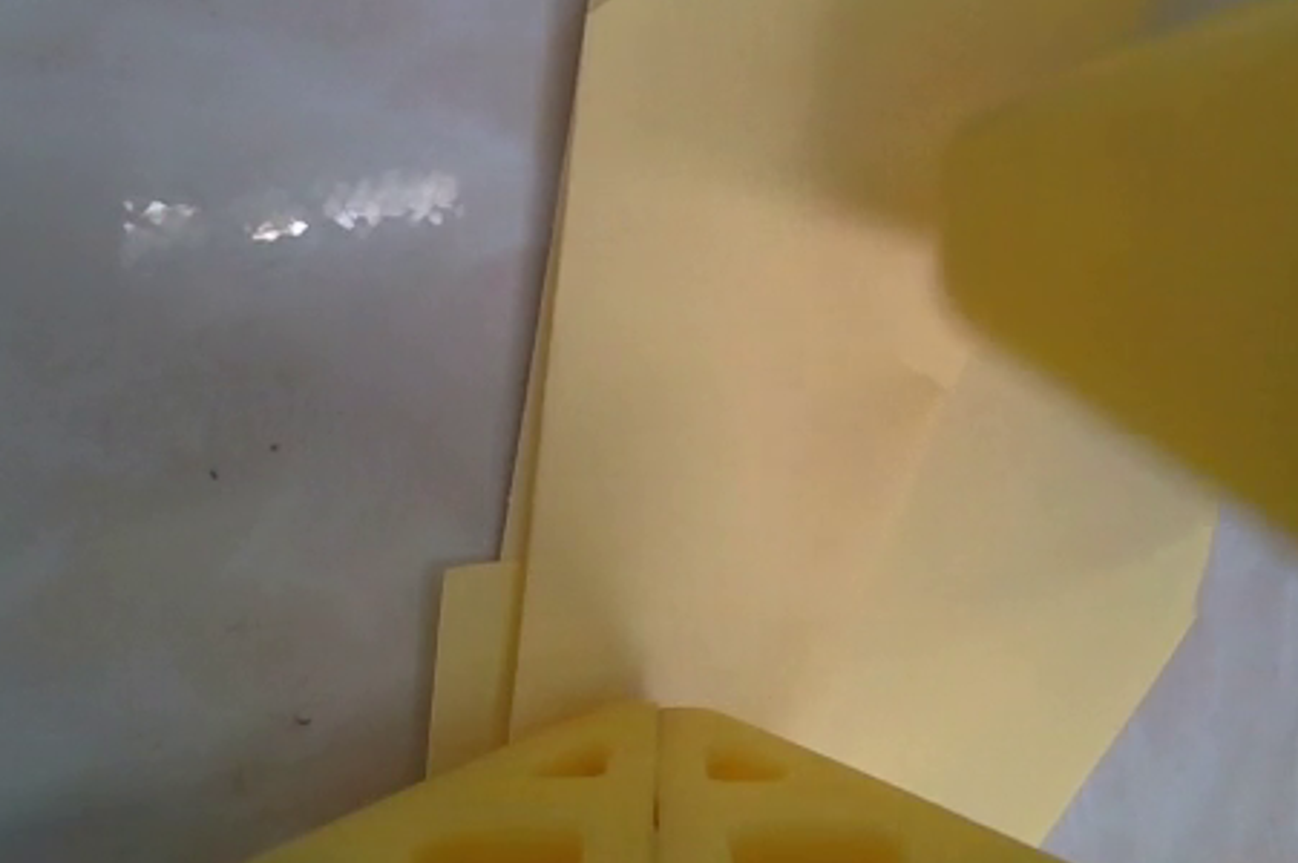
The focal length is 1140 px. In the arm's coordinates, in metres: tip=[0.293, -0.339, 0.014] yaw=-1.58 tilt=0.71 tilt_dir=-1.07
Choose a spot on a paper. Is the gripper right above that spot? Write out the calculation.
Paper: pixel (755, 358)
Where the gripper would land: (641, 753)
Offset right in the picture ≈ 0.011 m
Offset up in the picture ≈ 0.033 m
Picture right, in the arm's axes = (cos(yaw), sin(yaw)) = (cos(-1.58), sin(-1.58)) = (-0.009, -1.000)
Picture up, in the arm's axes = (-sin(yaw), cos(yaw)) = (1.000, -0.009)
Move = offset right × picture right + offset up × picture up = 0.011 × (-0.009, -1.000) + 0.033 × (1.000, -0.009) = (0.033, -0.011) m
Goal = tip + move = (0.293, -0.339) + (0.033, -0.011) = (0.326, -0.350) m
Distance to move = √(0.033² + (-0.011)²) = 0.035 m
Lined up (within 0.02 m)? 0.035 ≥ 0.02, so no
